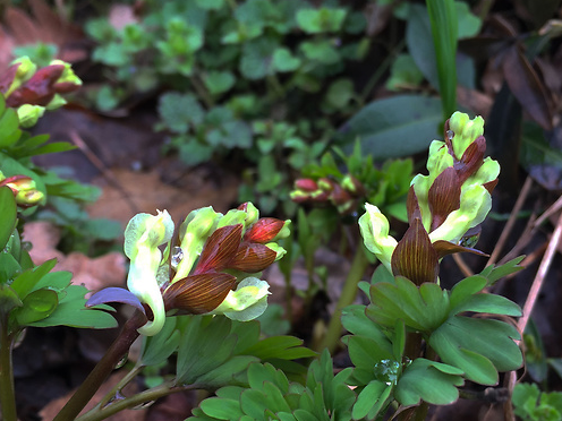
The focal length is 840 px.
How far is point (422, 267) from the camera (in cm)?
17.7
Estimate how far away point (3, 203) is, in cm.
18.1
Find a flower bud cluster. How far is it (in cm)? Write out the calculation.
Pixel: (199, 263)
Endpoints: (91, 297), (281, 247)
Size in the image = √((281 − 91)² + (297 − 247)²) = 196 px
Actual size ≈ 4.3 cm
Depth = focal length × actual size ÷ size in the image = 840 × 4.3 ÷ 196 = 18.4 cm
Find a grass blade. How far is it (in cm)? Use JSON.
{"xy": [443, 34], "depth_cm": 25.2}
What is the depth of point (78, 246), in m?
0.325
